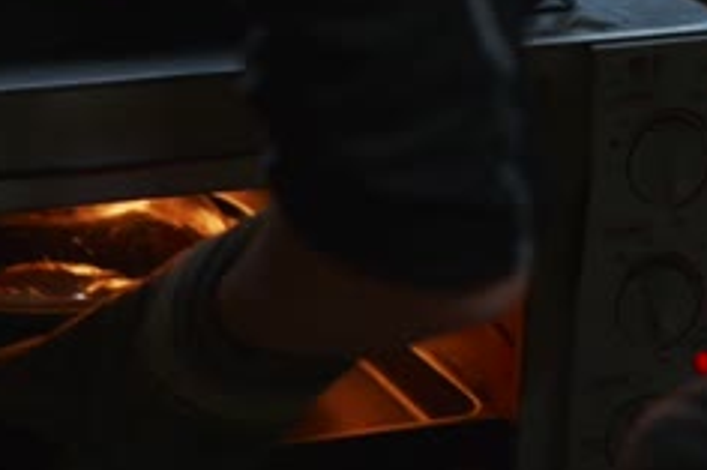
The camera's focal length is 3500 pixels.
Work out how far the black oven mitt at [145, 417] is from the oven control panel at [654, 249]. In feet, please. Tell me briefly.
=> Best guess: 1 foot.
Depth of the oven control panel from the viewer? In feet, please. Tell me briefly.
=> Somewhere near 5 feet.
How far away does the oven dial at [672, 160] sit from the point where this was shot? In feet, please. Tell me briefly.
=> Close to 5 feet.
